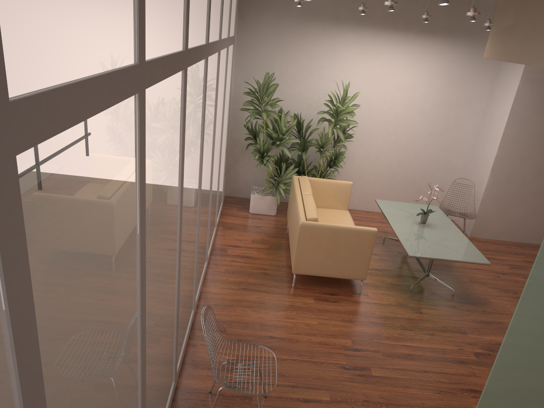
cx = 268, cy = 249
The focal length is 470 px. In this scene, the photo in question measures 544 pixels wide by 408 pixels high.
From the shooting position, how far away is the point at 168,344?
3137mm

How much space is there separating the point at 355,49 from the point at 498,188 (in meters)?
3.01

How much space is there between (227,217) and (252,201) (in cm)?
48

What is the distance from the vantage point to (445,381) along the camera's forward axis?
4169 millimetres

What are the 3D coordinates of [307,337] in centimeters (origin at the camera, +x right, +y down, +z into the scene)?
(37, 85, 454)

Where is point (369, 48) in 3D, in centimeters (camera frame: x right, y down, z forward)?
(149, -298, 694)

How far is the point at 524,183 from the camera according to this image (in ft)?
23.2

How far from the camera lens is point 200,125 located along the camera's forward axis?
361 cm

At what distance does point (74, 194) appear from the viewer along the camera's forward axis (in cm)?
121

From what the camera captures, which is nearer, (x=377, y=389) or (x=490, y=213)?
(x=377, y=389)

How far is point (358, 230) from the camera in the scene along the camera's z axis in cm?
511

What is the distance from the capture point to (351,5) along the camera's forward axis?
22.0 feet

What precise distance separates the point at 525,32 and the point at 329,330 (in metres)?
2.97

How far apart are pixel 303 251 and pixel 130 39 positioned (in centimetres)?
381

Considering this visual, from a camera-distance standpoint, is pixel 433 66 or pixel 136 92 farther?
pixel 433 66

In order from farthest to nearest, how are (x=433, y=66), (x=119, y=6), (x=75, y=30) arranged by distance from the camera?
(x=433, y=66) → (x=119, y=6) → (x=75, y=30)

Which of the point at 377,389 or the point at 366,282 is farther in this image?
the point at 366,282

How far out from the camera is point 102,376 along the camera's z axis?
5.39 feet

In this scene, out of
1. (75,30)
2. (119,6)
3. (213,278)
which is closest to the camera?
(75,30)

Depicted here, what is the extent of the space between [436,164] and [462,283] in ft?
8.35

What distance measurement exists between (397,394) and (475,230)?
4.38 metres

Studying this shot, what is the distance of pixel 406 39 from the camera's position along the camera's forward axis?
22.6ft

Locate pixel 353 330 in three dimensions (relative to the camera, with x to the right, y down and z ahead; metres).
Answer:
(0.85, 0.81, 4.73)
